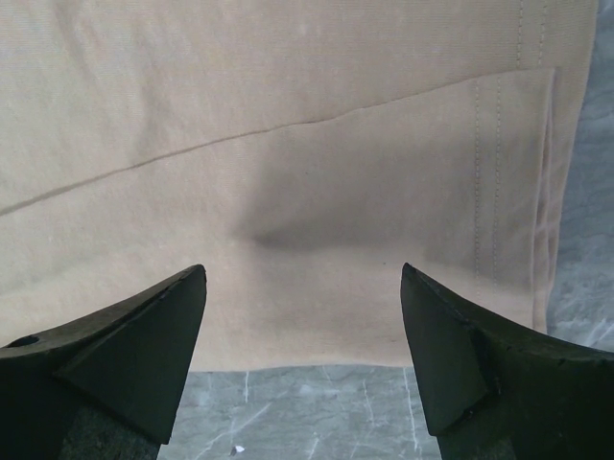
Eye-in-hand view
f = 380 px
Input: the depth at point [263, 57]?
(1) 9 inches
(2) 5 inches
(3) 2 inches
(4) 3 inches
Output: (2) 5 inches
Input: Please compute the straight-line distance between point [467, 307] and point [394, 37].
(1) 7 inches
(2) 4 inches
(3) 1 inch
(4) 2 inches
Output: (2) 4 inches
Input: How far does the camera sit from point [193, 57]?
(1) 9 inches
(2) 6 inches
Output: (2) 6 inches
Input: Find out if point [599, 51] is farther than 3 inches from the camera
(1) No
(2) Yes
Output: (2) Yes
Input: Please tell me the depth of point [483, 219] as seen from the camera.
(1) 6 inches
(2) 4 inches
Output: (1) 6 inches
Input: Estimate the camera's range to point [394, 37]. Roughly is fine.
Output: 5 inches
Input: Tell me the distance from the viewpoint to point [226, 50].
(1) 10 inches
(2) 5 inches
Output: (2) 5 inches
